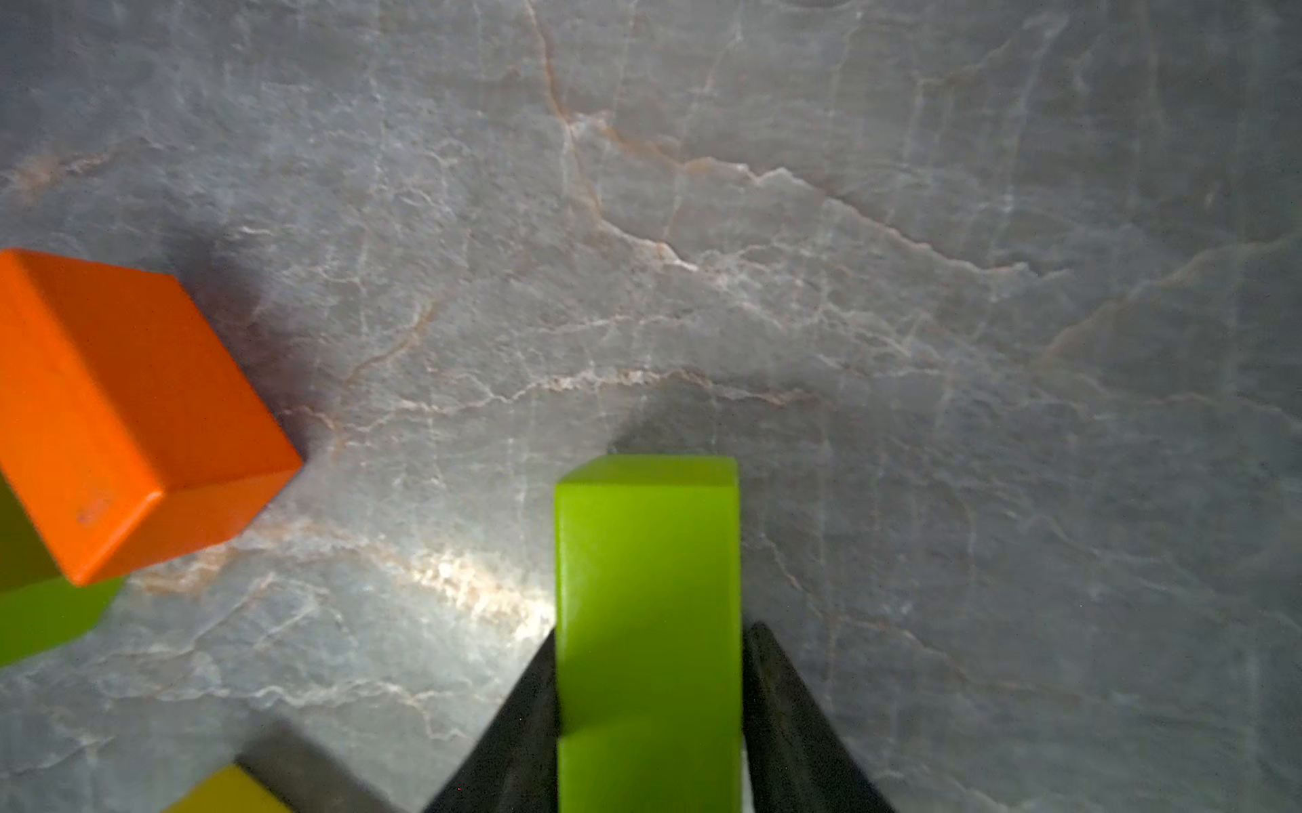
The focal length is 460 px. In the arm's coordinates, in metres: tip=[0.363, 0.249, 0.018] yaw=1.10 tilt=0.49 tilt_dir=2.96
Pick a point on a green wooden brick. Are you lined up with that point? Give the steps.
Green wooden brick: at (635, 713)
Going straight down, the gripper lands at: (654, 657)
Offset right in the image ~ 0.000 m
Offset up in the image ~ 0.002 m
Image right, in the arm's axes = (cos(yaw), sin(yaw)) = (cos(1.10), sin(1.10)) = (0.454, 0.891)
Image up, in the arm's axes = (-sin(yaw), cos(yaw)) = (-0.891, 0.454)
Move = offset right * image right + offset up * image up = 0.000 * (0.454, 0.891) + 0.002 * (-0.891, 0.454) = (-0.002, 0.001) m
New position = tip + move = (0.363, 0.249) + (-0.002, 0.001) = (0.361, 0.250) m
Length of the move = sqrt((-0.002)**2 + 0.001**2) = 0.002 m
Lined up (within 0.02 m)? 0.002 < 0.02, so yes
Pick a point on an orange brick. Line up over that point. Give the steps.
Orange brick: at (146, 452)
Going straight down, the gripper lands at: (654, 657)
Offset right in the image ~ -0.095 m
Offset up in the image ~ 0.040 m
Image right, in the arm's axes = (cos(yaw), sin(yaw)) = (cos(1.10), sin(1.10)) = (0.454, 0.891)
Image up, in the arm's axes = (-sin(yaw), cos(yaw)) = (-0.891, 0.454)
Move = offset right * image right + offset up * image up = -0.095 * (0.454, 0.891) + 0.040 * (-0.891, 0.454) = (-0.079, -0.066) m
New position = tip + move = (0.363, 0.249) + (-0.079, -0.066) = (0.284, 0.183) m
Length of the move = sqrt((-0.079)**2 + (-0.066)**2) = 0.103 m
Lined up before the move (within 0.02 m)? 0.103 >= 0.02, so no
